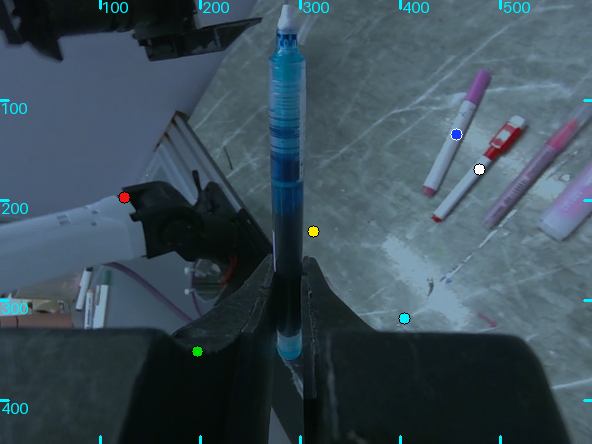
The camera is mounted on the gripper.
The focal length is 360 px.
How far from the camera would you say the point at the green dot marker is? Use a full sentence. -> From the viewpoint of this photo, the point at the green dot marker is 41 mm away.
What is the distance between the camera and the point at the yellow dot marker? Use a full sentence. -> The z-distance from the camera to the point at the yellow dot marker is 435 mm.
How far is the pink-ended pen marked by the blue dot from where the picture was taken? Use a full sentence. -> The pink-ended pen marked by the blue dot lies at roughly 337 mm from the camera.
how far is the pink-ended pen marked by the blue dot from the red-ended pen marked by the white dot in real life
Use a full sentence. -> The segment joining the red-ended pen marked by the white dot and the pink-ended pen marked by the blue dot has a length of 41 mm.
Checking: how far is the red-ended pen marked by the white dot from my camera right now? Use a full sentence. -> The range from the camera to the red-ended pen marked by the white dot is 319 mm.
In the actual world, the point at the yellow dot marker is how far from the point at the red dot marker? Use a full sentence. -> The point at the yellow dot marker and the point at the red dot marker are 216 mm apart.
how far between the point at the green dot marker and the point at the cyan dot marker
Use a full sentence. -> The distance from the point at the green dot marker to the point at the cyan dot marker is 336 mm.
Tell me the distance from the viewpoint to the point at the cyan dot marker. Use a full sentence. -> The scene depth at the point at the cyan dot marker is 349 mm.
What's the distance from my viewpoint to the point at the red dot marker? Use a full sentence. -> From where the picture was taken, the point at the red dot marker is about 401 mm away.
